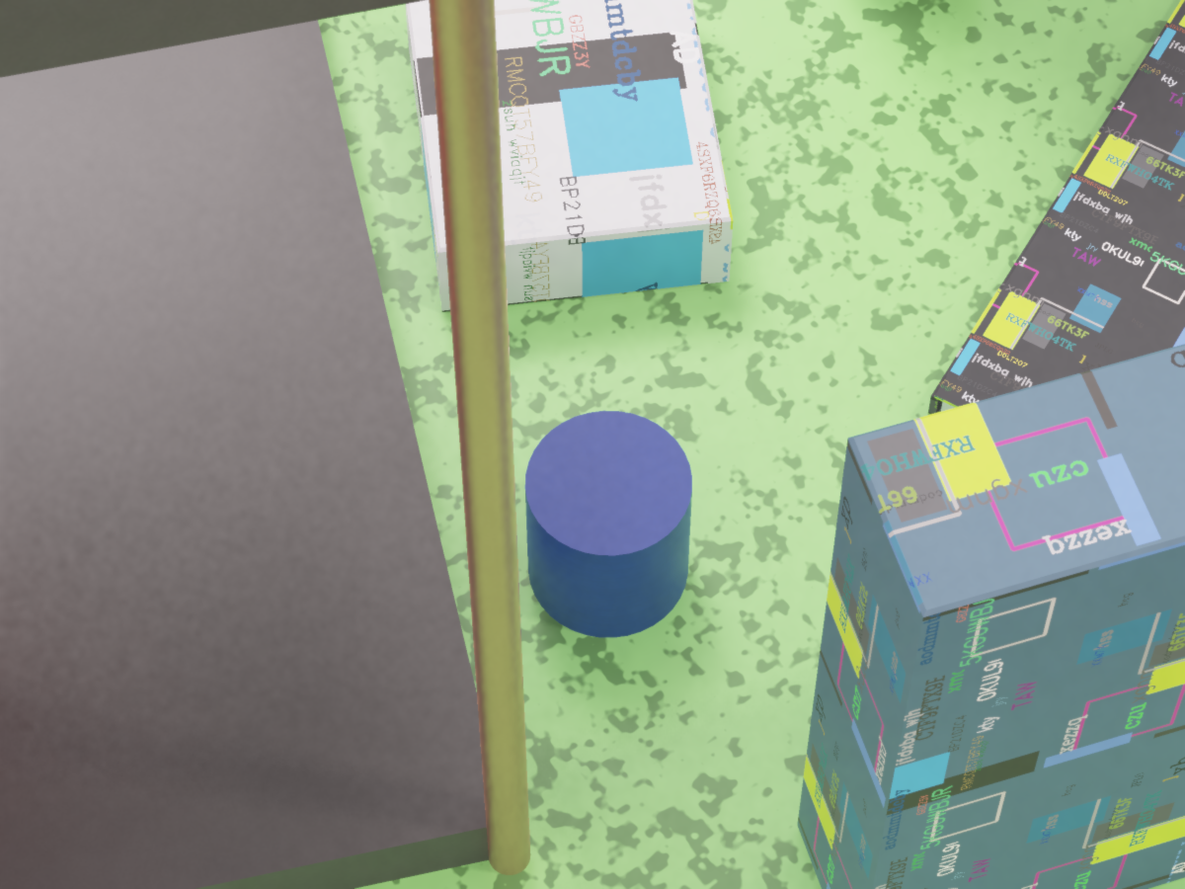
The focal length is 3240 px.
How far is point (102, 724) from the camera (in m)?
0.726
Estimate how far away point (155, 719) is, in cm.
72.6
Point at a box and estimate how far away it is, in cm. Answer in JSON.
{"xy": [593, 148], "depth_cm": 79.5}
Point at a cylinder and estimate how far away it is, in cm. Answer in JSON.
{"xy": [608, 523], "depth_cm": 72.7}
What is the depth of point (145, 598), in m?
0.742
